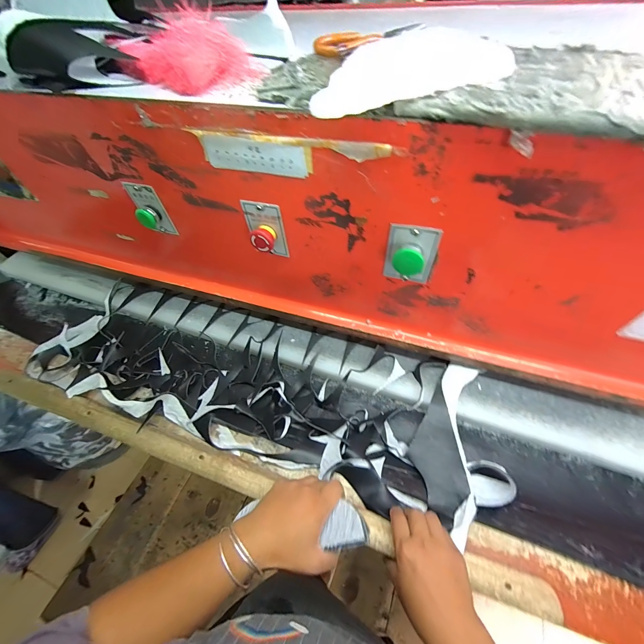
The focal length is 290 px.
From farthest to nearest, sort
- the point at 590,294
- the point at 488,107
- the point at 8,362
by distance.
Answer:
the point at 8,362 > the point at 590,294 > the point at 488,107

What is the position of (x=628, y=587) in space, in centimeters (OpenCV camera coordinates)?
(38.7, 33.5, 36.2)

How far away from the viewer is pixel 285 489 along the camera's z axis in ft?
1.211

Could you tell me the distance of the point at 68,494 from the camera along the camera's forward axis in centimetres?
124.5

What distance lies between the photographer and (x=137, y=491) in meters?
1.199

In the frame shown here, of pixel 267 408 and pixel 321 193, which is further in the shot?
pixel 267 408

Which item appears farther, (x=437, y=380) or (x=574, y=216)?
(x=437, y=380)

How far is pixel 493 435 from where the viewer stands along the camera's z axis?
1.602 feet

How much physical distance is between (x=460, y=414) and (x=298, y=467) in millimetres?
282

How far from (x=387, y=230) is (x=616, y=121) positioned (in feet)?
0.669

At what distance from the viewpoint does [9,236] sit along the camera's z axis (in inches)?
28.09

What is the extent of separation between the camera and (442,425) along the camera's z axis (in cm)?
47.3

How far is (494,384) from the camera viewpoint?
19.75 inches

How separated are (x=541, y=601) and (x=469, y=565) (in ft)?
0.263

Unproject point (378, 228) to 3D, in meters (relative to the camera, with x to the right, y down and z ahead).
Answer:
(0.072, -0.119, 0.365)

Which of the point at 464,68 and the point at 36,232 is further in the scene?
the point at 36,232

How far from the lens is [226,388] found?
55.2cm

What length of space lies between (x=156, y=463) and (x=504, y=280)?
145.2 centimetres

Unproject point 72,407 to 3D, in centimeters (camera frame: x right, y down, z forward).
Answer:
(-42.3, 14.5, 48.6)

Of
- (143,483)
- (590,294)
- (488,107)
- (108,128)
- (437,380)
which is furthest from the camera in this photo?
(143,483)

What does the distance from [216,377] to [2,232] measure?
2.285 ft

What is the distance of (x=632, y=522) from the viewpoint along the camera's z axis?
15.95 inches

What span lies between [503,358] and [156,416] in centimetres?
59.9
